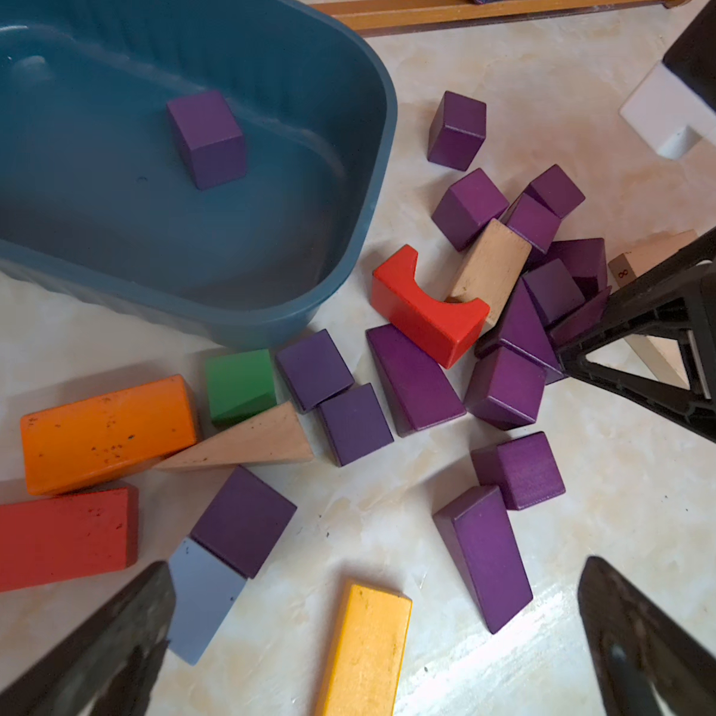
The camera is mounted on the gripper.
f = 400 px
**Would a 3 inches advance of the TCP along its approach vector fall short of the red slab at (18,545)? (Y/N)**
N.

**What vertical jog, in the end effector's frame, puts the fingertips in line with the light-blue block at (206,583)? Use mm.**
53 millimetres down.

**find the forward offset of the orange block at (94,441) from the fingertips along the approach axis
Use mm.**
62 millimetres.

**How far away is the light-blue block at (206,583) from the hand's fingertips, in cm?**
8.9 centimetres.

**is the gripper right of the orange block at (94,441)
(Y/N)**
Y.

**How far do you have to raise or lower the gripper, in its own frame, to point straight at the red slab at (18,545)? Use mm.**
42 millimetres down.

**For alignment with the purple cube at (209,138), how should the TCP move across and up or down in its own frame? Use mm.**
82 millimetres left; 86 millimetres up.

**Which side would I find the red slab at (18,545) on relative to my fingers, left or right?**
Left.

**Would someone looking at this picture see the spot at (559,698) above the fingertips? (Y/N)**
N.

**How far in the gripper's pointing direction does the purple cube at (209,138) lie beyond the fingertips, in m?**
0.165 metres.

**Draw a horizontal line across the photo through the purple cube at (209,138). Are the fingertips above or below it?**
Below.

